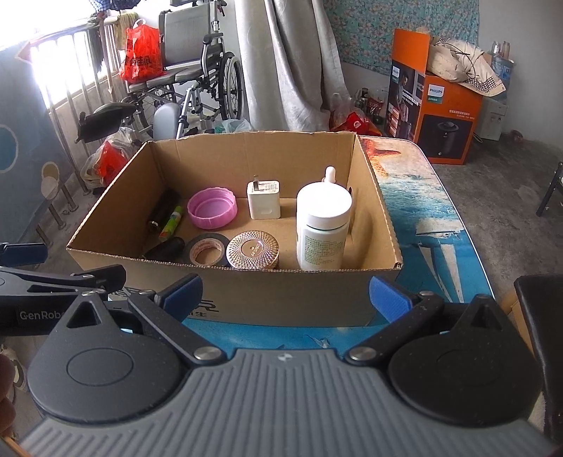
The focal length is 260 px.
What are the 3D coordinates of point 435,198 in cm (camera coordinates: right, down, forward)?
(27.4, -3.2, 42.3)

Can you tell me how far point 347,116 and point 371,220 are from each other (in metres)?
1.354

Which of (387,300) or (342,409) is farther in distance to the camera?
(387,300)

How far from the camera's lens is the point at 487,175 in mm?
1350

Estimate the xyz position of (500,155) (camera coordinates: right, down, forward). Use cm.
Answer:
(175.2, -49.1, 155.8)

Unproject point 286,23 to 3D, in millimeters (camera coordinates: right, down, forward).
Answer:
(10, -899, 991)

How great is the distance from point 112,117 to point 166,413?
4.057 ft

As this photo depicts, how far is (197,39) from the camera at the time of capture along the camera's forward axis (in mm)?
1396

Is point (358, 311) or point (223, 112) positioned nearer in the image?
point (358, 311)

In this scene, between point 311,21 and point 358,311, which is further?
point 311,21

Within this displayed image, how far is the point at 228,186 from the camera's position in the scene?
41.7 cm

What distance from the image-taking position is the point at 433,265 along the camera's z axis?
1.051 ft

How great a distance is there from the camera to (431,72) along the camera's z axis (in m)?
1.075

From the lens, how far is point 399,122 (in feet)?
4.775

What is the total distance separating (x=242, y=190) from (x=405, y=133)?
1.331 m

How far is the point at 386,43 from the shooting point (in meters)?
1.564

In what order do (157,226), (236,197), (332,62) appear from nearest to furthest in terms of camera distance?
(157,226) → (236,197) → (332,62)

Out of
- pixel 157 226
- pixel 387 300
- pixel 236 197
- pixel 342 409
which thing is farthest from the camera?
pixel 236 197

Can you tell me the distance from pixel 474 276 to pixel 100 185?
5.671 ft

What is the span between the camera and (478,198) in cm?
118.8

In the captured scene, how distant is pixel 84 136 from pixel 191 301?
115.8 cm

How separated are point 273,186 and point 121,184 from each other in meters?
0.212

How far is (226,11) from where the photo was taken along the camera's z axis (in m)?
1.413
